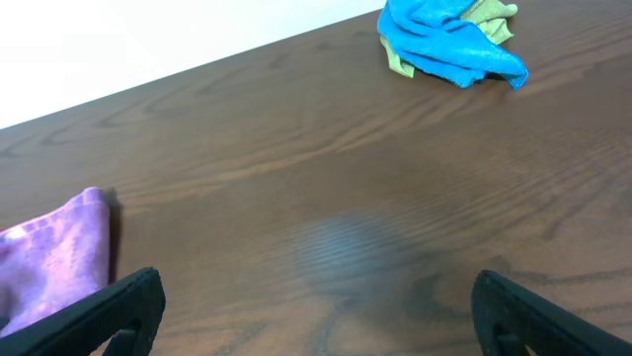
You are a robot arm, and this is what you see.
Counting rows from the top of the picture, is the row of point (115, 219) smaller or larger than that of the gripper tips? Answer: Smaller.
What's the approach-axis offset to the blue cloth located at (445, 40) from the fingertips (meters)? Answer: Approximately 0.395 meters.
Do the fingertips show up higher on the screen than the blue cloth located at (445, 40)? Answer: No.
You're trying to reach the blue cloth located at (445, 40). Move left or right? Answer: Right.
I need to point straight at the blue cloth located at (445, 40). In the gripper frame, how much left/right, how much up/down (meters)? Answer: Right: 0.175 meters, up: 0.060 meters.
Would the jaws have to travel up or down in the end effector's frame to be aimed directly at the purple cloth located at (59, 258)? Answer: Down.
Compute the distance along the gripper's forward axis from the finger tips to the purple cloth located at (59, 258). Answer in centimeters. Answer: Approximately 20.4 centimeters.
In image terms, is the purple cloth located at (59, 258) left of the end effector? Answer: Yes.
